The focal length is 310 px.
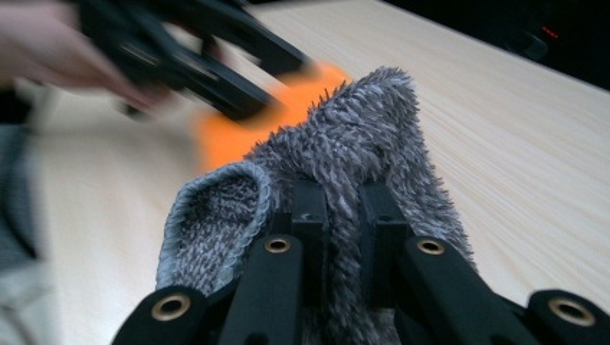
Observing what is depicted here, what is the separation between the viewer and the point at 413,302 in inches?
2.42

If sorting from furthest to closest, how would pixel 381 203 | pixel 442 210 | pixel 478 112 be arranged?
pixel 478 112
pixel 442 210
pixel 381 203

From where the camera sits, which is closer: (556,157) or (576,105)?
(556,157)

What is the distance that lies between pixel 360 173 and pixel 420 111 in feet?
0.94

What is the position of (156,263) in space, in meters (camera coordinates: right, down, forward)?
(-0.094, 0.058, 0.198)

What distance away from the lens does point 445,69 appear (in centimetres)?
42.7

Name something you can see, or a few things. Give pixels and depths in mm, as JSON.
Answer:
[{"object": "grey fuzzy cloth", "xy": [346, 144], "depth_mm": 90}]

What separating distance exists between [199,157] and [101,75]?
9.7cm

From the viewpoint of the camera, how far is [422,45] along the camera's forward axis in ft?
1.60

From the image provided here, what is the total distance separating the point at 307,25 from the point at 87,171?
1.359 feet

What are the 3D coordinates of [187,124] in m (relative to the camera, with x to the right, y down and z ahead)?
(-0.115, -0.047, 0.307)

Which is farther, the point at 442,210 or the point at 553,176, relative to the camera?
the point at 553,176

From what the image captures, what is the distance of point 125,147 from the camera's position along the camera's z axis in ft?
0.91

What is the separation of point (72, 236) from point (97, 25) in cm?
13.9

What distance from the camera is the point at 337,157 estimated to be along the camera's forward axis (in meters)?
0.09

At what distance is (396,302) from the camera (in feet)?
0.23

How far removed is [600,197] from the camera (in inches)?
10.26

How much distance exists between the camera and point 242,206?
3.78 inches
